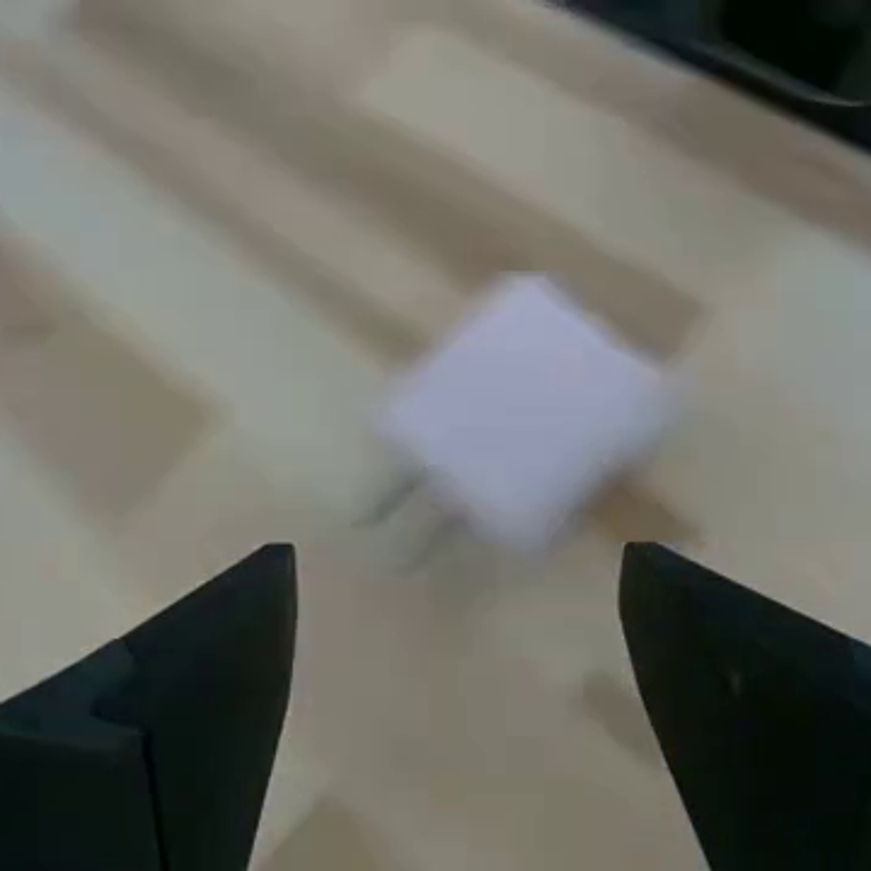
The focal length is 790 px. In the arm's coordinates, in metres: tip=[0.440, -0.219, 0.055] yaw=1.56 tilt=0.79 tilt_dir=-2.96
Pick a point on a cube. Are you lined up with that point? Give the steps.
Cube: at (531, 441)
Where the gripper would land, going straight down: (497, 645)
Offset right in the picture: about 0.010 m
Offset up in the picture: about 0.032 m
Picture right, in the arm's axes = (cos(yaw), sin(yaw)) = (cos(1.56), sin(1.56)) = (0.011, 1.000)
Picture up, in the arm's axes = (-sin(yaw), cos(yaw)) = (-1.000, 0.011)
Move = offset right * picture right + offset up * picture up = 0.010 * (0.011, 1.000) + 0.032 * (-1.000, 0.011) = (-0.032, 0.010) m
New position = tip + move = (0.440, -0.219) + (-0.032, 0.010) = (0.408, -0.209) m
Length of the move = sqrt((-0.032)^2 + 0.010^2) = 0.034 m
Lined up (within 0.02 m)? 0.034 >= 0.02, so no
